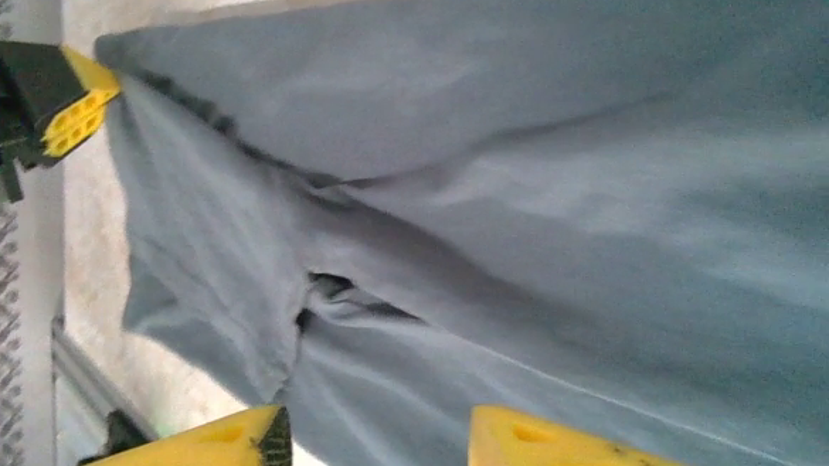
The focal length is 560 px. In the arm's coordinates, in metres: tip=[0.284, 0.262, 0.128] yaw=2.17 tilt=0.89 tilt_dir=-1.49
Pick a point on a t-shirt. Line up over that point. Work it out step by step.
T-shirt: pixel (517, 160)
Spot straight below the gripper: (649, 322)
Offset right in the image ≈ -0.047 m
Offset up in the image ≈ 0.052 m
Image right, in the arm's axes = (cos(yaw), sin(yaw)) = (cos(2.17), sin(2.17)) = (-0.564, 0.826)
Image up, in the arm's axes = (-sin(yaw), cos(yaw)) = (-0.826, -0.564)
Move = offset right × image right + offset up × image up = -0.047 × (-0.564, 0.826) + 0.052 × (-0.826, -0.564) = (-0.016, -0.068) m
New position = tip + move = (0.284, 0.262) + (-0.016, -0.068) = (0.268, 0.194) m
Length of the move = √((-0.016)² + (-0.068)²) = 0.070 m
Already lined up (within 0.02 m)? 0.070 ≥ 0.02, so no
